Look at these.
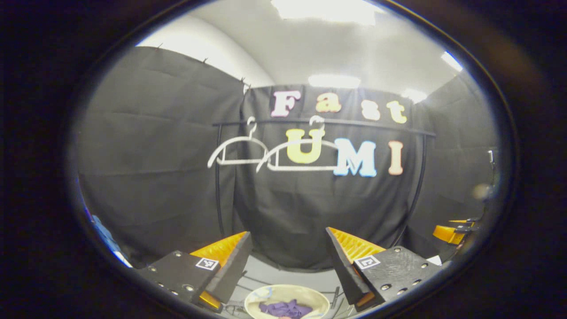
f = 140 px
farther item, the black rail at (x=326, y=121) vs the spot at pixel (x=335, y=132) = The spot at pixel (x=335, y=132).
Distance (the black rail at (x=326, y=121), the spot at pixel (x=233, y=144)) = 102.7 centimetres.
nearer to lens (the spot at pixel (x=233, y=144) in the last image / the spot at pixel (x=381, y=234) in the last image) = The spot at pixel (x=381, y=234) in the last image.
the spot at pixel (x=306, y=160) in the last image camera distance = 110.8 centimetres.
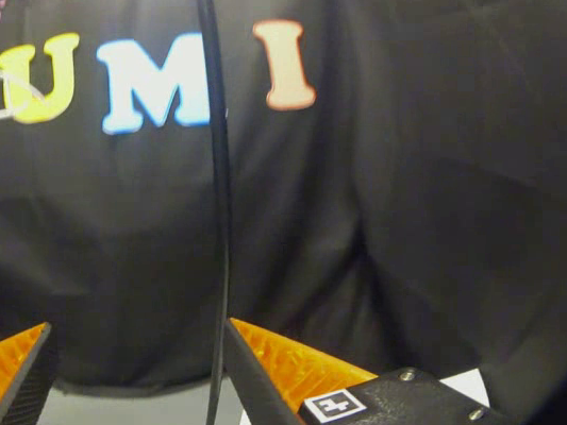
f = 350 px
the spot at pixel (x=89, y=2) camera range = 76.0 centimetres.
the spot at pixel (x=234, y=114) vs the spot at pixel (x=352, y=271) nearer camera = The spot at pixel (x=234, y=114).
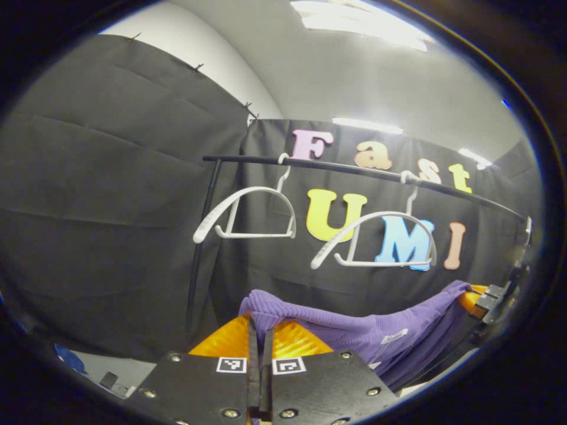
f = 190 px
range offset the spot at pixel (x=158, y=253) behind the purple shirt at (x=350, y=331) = 60.9 centimetres.
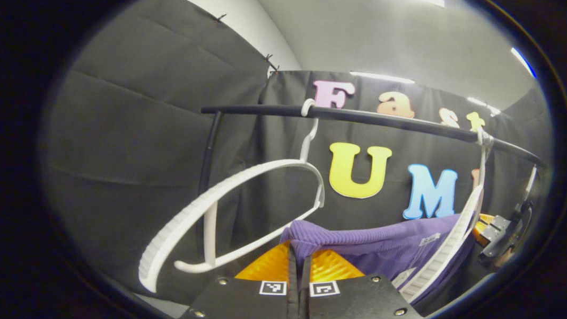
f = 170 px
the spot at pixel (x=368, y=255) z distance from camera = 12.9 centimetres.
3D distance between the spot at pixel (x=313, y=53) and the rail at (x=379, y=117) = 265.9 centimetres.
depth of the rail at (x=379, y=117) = 18.0 centimetres.
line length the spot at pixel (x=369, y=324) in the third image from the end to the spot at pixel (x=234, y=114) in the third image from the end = 90.1 centimetres.
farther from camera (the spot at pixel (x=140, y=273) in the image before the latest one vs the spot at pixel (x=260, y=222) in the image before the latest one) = The spot at pixel (x=260, y=222) in the image before the latest one.
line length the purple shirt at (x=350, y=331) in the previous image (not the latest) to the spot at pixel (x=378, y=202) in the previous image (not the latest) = 95.1 centimetres.
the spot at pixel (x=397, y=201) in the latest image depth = 67.1 centimetres.
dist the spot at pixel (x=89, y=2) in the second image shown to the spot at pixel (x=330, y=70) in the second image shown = 79.7 centimetres.
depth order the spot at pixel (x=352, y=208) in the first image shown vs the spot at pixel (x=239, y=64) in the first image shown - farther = The spot at pixel (x=239, y=64) in the first image shown.
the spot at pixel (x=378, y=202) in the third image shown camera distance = 94.7 centimetres.
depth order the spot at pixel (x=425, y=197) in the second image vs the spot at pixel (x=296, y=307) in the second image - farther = The spot at pixel (x=296, y=307) in the second image.
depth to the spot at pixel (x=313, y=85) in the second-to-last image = 195.9 centimetres.
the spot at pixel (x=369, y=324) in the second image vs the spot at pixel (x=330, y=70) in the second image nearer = The spot at pixel (x=330, y=70) in the second image.
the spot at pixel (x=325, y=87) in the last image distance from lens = 99.4 centimetres.
